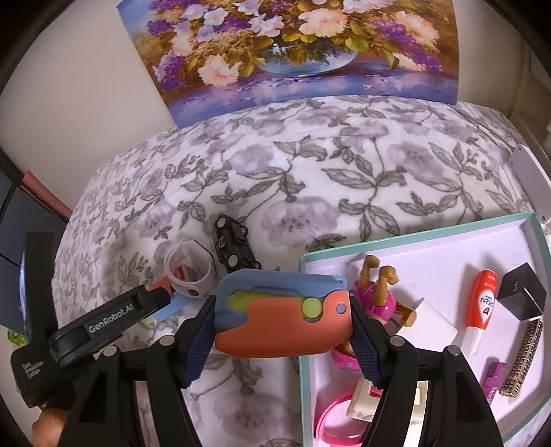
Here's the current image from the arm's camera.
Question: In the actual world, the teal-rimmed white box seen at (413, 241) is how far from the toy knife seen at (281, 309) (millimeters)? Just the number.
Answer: 125

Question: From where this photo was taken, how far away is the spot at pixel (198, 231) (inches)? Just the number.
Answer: 9.6

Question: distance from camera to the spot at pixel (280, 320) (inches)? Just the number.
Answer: 3.9

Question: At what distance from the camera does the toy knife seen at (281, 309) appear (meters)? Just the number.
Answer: 0.101

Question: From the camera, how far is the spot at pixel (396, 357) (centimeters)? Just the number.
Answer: 6.5

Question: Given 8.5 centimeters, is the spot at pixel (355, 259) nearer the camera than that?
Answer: no

